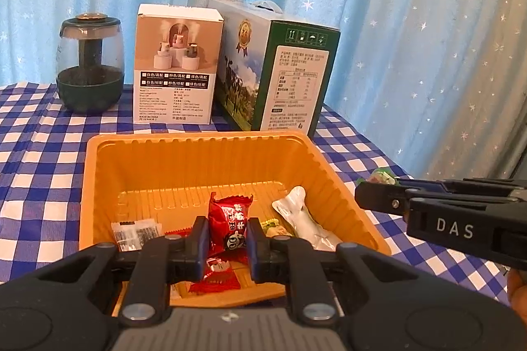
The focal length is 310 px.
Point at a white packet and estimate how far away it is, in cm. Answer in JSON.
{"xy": [130, 234], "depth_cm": 26.6}
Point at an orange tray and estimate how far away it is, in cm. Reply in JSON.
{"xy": [162, 177], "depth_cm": 36.3}
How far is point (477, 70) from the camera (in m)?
0.81
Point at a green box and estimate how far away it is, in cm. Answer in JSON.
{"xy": [275, 58], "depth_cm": 41.8}
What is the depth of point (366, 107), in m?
0.86
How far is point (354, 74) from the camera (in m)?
0.81
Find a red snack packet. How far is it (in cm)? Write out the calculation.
Position in the image: (227, 214)
Endpoints: (226, 251), (231, 196)
Apparent span = sqrt((231 - 226)^2 + (251 - 196)^2) = 55 px
Actual span: about 2.9 cm
Distance = focal length * actual span / apparent span = 310 * 2.9 / 55 = 16.3 cm
